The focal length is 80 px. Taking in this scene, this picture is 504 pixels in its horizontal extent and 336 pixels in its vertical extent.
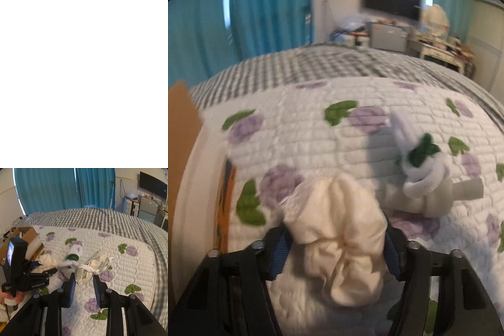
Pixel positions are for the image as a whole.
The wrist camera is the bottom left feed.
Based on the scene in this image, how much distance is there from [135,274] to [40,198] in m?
1.38

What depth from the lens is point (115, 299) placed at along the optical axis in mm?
62

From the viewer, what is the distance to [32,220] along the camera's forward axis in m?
0.61

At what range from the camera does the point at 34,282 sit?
0.14m

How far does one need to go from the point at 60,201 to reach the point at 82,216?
1219mm

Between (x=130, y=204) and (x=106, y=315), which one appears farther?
(x=130, y=204)

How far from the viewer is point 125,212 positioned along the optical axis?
126.8 centimetres

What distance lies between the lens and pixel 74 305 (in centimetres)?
16.6

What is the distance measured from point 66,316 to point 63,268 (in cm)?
13.4

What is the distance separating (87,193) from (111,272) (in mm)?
2147

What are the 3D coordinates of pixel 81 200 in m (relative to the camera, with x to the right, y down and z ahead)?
(-0.075, -1.384, 1.813)

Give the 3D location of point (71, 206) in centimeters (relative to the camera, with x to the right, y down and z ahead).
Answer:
(-27.9, -105.3, 161.8)

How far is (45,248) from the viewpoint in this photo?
0.31 metres

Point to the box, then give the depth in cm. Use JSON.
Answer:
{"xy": [30, 233], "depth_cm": 23.9}

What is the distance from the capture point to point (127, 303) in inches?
2.34

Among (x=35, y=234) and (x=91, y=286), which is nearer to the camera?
(x=91, y=286)

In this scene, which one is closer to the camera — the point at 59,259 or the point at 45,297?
the point at 45,297

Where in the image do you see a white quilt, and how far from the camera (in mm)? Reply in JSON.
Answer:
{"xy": [123, 271], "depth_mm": 202}

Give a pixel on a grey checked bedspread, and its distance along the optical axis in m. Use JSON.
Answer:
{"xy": [97, 218], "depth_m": 0.375}

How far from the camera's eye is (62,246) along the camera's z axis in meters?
0.29
